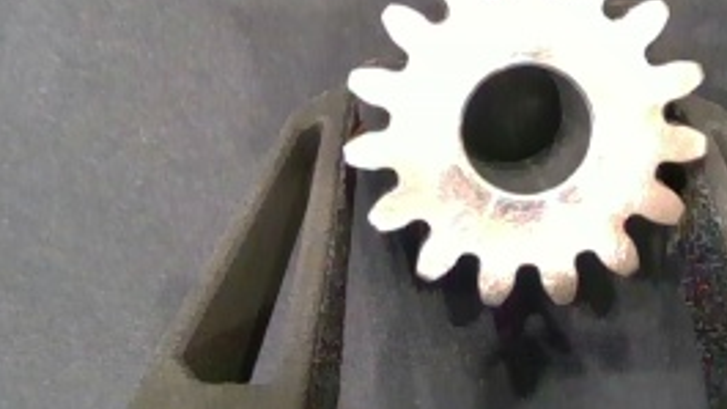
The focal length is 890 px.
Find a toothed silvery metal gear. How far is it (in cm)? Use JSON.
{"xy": [528, 138], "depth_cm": 12.6}
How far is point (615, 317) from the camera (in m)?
0.140
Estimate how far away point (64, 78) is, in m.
0.136
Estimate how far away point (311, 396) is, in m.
0.077
